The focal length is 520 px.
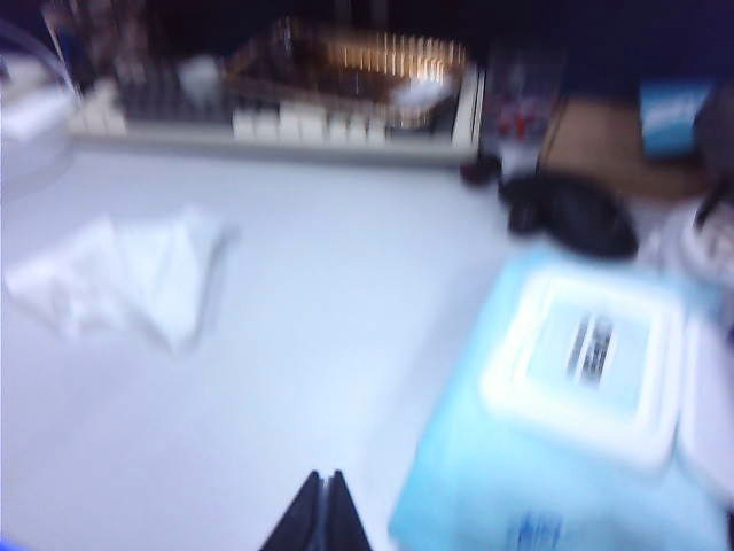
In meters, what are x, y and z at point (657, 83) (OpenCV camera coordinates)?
(0.295, -0.198, 0.544)

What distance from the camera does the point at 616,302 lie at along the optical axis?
0.877 ft

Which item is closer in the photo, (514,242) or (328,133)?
(514,242)

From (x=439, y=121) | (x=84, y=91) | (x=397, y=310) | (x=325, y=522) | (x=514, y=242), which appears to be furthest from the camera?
(x=84, y=91)

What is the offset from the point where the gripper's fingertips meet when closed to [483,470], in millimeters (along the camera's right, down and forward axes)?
(51, 37, 103)

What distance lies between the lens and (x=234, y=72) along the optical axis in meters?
0.553

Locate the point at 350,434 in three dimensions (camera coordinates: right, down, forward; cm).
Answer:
(-1.2, 8.5, 27.5)

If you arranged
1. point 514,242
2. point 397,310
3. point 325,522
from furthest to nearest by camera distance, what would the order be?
point 514,242 > point 397,310 > point 325,522

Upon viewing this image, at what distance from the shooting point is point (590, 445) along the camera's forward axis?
201mm

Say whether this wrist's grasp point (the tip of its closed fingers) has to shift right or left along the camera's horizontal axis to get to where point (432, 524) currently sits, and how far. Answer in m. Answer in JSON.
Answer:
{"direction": "right", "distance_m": 0.031}

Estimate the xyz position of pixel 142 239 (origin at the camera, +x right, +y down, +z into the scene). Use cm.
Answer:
(-16.7, -2.5, 37.9)

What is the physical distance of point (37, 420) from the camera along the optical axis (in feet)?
0.940

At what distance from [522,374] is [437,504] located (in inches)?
2.65

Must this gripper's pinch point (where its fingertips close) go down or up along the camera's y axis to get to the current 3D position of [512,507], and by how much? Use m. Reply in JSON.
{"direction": "down", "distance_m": 0.048}

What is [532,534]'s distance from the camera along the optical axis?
7.33 inches

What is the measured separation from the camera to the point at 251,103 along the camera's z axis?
0.541 m

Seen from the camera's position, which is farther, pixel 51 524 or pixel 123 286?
pixel 123 286

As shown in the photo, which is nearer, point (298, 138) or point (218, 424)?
point (218, 424)

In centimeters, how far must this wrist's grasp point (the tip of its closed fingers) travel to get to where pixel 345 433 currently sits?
18.6

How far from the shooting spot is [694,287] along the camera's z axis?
0.289 m

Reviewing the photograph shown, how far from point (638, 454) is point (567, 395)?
0.033m

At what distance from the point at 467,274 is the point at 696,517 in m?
0.219

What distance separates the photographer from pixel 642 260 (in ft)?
1.272

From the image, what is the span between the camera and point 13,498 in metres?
0.251

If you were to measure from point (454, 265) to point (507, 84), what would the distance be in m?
0.250

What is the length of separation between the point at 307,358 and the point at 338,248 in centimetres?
11.7

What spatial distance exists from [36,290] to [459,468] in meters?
0.333
